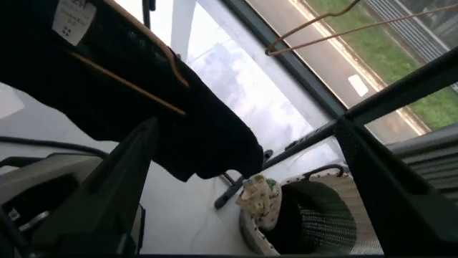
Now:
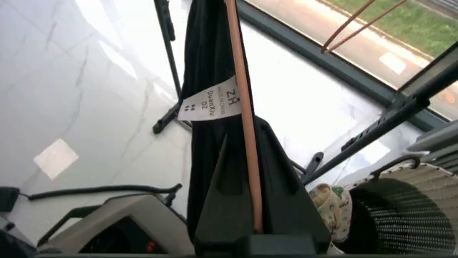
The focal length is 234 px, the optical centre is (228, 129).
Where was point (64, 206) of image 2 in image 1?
[2, 152]
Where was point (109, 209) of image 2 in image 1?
[51, 164]
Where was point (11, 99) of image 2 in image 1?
out of view
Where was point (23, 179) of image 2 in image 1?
out of view
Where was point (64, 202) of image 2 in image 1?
[3, 148]
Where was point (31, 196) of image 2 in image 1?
out of view
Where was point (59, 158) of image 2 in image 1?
[3, 101]
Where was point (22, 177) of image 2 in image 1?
out of view
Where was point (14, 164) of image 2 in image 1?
out of view
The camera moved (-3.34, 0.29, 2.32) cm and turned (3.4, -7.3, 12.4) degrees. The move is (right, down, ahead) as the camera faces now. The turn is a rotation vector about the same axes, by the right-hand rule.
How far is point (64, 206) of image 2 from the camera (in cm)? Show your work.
Match in image 1: (2, 152)
Lens distortion: too large to triangulate
Estimated depth: about 79.7 cm
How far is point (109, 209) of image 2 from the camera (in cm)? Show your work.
Match in image 1: (51, 164)
Lens distortion: small
With the camera's turn undone = (51, 164) rotated by (-3.4, 7.3, -12.4) degrees = (104, 207)
Parallax in x = 104 - 109 = -5 px, too small to triangulate
Estimated depth: about 62.8 cm
